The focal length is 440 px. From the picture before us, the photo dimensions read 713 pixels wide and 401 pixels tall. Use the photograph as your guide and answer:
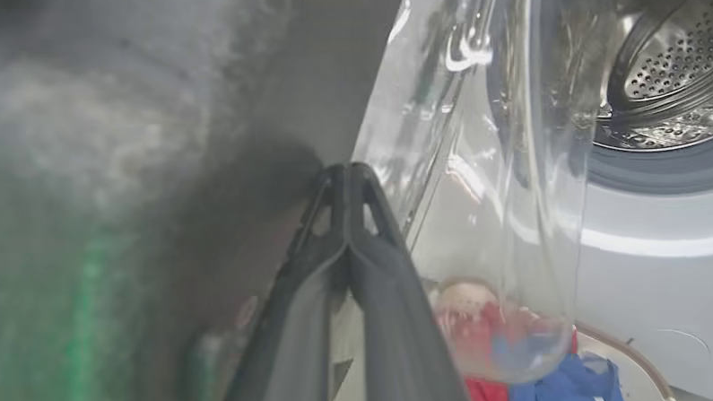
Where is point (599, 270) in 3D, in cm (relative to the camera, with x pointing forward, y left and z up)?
(58.8, -32.3, -9.3)

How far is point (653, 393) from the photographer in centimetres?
53.8

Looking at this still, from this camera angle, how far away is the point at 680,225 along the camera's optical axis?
529mm

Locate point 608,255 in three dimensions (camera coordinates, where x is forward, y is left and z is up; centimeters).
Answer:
(56.8, -32.5, -7.1)

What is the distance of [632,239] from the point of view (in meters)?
0.557

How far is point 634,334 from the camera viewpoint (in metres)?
0.635

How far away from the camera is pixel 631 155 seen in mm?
520

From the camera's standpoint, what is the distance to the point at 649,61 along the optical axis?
72.9 cm

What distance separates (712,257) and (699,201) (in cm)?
7.3

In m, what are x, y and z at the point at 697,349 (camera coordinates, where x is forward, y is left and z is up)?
(0.615, -0.476, -0.209)

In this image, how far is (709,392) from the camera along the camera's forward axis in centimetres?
66.2

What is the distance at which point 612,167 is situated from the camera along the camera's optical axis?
20.54 inches

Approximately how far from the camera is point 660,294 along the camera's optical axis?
57.9cm
